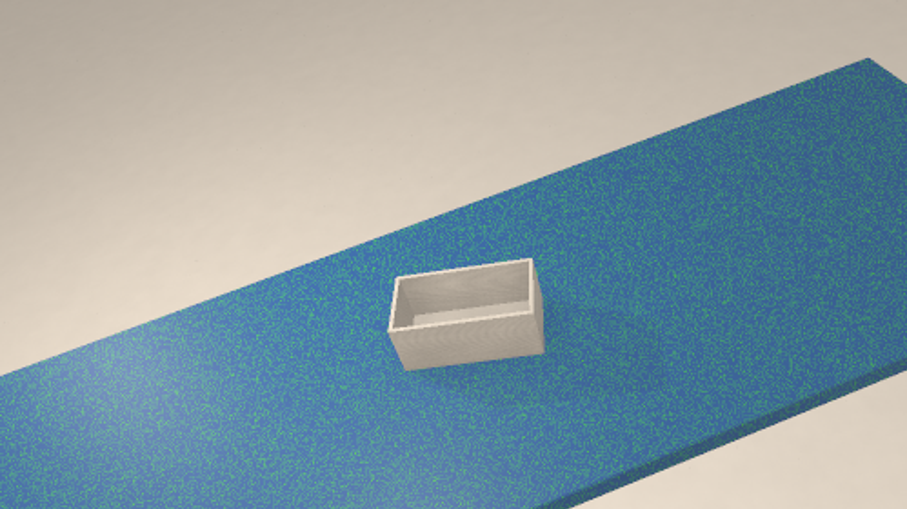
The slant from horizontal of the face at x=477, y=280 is 90 degrees.
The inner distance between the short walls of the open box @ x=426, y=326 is 17.4 centimeters.
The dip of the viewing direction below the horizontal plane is 41 degrees.
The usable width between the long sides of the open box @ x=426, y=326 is 8.7 centimeters.
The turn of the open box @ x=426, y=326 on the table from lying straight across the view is 3 degrees.
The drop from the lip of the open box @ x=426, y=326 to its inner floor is 7.3 centimeters.
